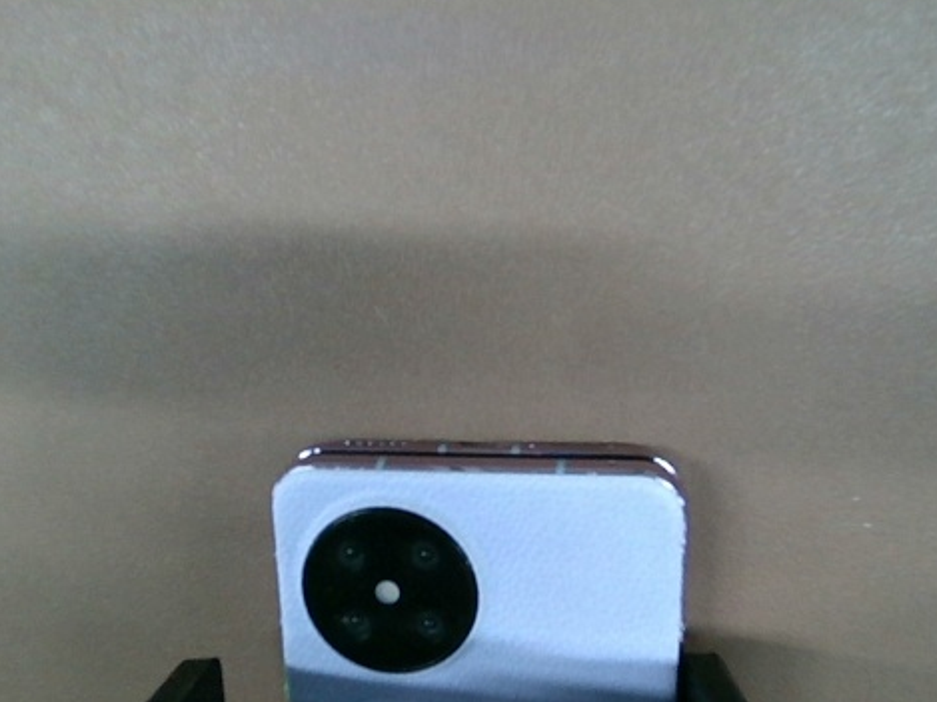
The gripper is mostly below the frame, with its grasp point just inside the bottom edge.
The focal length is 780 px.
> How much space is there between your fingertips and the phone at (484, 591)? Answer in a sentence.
The phone at (484, 591) is located 0.041 m from the end effector's fingertips.
